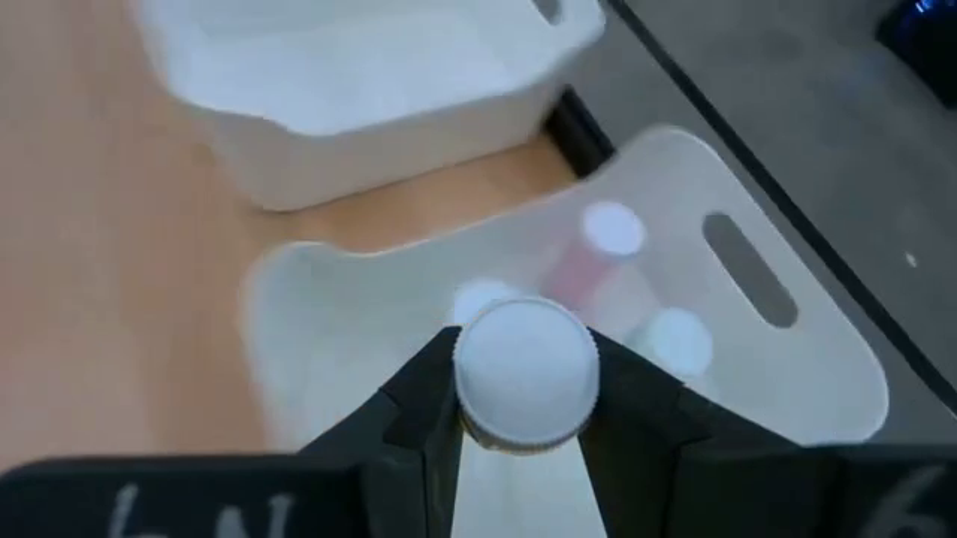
How wide must the gripper open to fit around the white-capped bottle in meters?
0.025
Depth of the white-capped bottle from the viewer in meters?
0.081
